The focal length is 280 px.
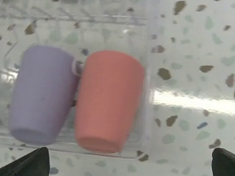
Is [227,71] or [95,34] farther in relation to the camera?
[95,34]

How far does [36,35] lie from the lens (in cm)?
45.5

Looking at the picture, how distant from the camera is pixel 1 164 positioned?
17.33 inches

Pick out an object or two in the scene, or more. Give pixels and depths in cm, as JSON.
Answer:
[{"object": "coral-red cup", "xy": [107, 98], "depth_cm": 31.0}, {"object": "lavender cup", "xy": [43, 92], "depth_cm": 32.4}]

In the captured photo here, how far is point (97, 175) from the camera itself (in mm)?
420

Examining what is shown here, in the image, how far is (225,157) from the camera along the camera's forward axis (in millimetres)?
123

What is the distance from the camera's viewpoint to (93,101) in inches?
12.24

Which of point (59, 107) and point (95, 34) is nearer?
point (59, 107)

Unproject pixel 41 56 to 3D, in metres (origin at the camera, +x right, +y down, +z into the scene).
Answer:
(-0.090, -0.037, 0.347)

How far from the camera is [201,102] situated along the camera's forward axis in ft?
1.358

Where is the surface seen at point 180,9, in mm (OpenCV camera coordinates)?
(95, -116, 433)

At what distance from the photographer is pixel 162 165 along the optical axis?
410mm

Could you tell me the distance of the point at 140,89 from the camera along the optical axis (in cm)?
34.5

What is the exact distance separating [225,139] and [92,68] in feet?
0.731

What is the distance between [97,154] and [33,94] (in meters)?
0.152

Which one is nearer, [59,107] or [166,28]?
[59,107]

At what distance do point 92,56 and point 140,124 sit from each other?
13.4cm

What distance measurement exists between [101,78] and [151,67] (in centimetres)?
12.9
